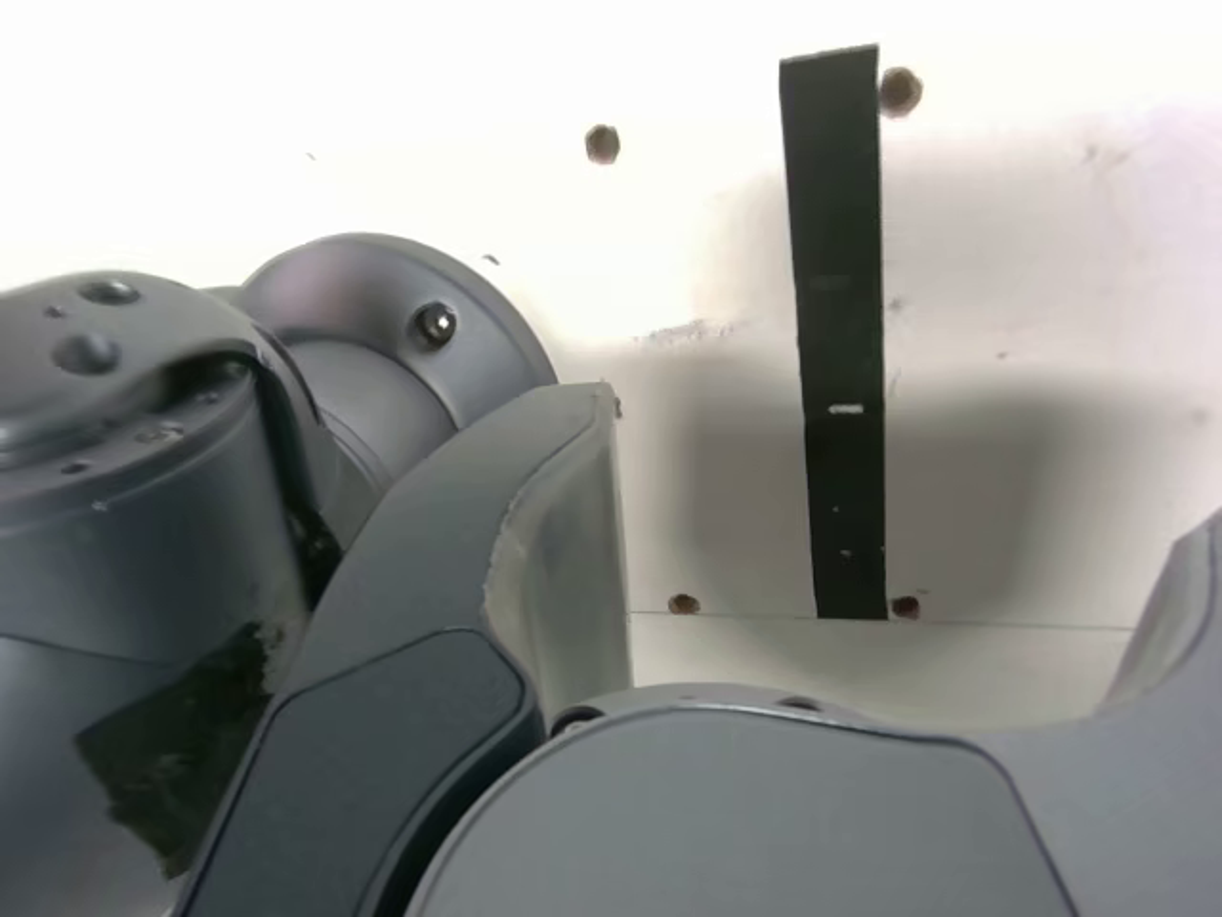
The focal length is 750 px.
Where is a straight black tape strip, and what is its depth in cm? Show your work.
Location: (837, 344)
Endpoints: (827, 51), (848, 618)
Apparent size = sqrt((848 - 827)^2 + (618 - 51)^2) = 567 px
Real size: about 14.9 cm
Depth = focal length * real size / apparent size = 750 * 14.9 / 567 = 19.7 cm
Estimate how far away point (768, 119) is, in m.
0.16
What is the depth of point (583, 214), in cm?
18.2
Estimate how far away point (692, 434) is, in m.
0.20
